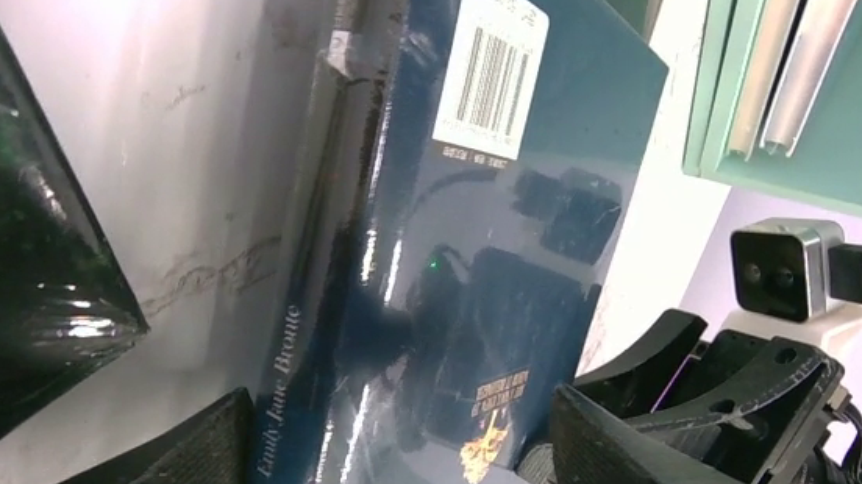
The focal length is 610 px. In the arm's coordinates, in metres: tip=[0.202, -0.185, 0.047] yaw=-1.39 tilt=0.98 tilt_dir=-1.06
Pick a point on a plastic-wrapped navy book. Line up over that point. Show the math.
Plastic-wrapped navy book: pixel (484, 108)
Spot straight below the gripper: (399, 402)
Offset right in the image ≈ 0.028 m
Offset up in the image ≈ 0.064 m
Image right, in the arm's axes = (cos(yaw), sin(yaw)) = (cos(-1.39), sin(-1.39)) = (0.180, -0.984)
Image up, in the arm's axes = (-sin(yaw), cos(yaw)) = (0.984, 0.180)
Move = offset right · image right + offset up · image up = 0.028 · (0.180, -0.984) + 0.064 · (0.984, 0.180) = (0.068, -0.016) m
New position = tip + move = (0.202, -0.185) + (0.068, -0.016) = (0.270, -0.201) m
Length of the move = √(0.068² + (-0.016)²) = 0.070 m
Lined up already (within 0.02 m)? 0.070 ≥ 0.02, so no
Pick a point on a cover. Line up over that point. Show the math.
Cover: pixel (16, 303)
Spot straight below the gripper: (399, 402)
Offset right in the image ≈ -0.062 m
Offset up in the image ≈ 0.053 m
Image right, in the arm's axes = (cos(yaw), sin(yaw)) = (cos(-1.39), sin(-1.39)) = (0.180, -0.984)
Image up, in the arm's axes = (-sin(yaw), cos(yaw)) = (0.984, 0.180)
Move = offset right · image right + offset up · image up = -0.062 · (0.180, -0.984) + 0.053 · (0.984, 0.180) = (0.041, 0.071) m
New position = tip + move = (0.202, -0.185) + (0.041, 0.071) = (0.243, -0.114) m
Length of the move = √(0.041² + 0.071²) = 0.082 m
Lined up already (within 0.02 m)? 0.082 ≥ 0.02, so no
